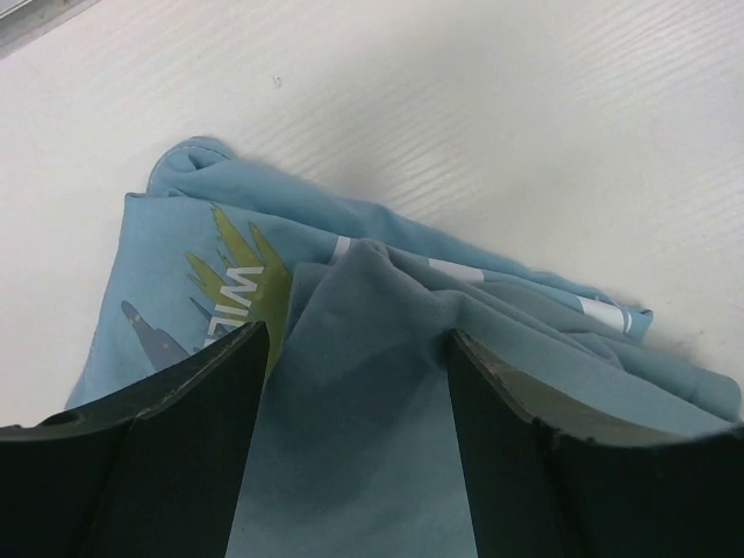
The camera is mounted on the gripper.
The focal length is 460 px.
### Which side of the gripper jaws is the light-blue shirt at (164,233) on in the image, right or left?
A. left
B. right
A.

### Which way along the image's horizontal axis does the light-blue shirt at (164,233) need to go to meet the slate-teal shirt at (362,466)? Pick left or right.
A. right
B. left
A.

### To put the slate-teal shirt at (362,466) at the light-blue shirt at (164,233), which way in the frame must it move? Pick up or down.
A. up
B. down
A.

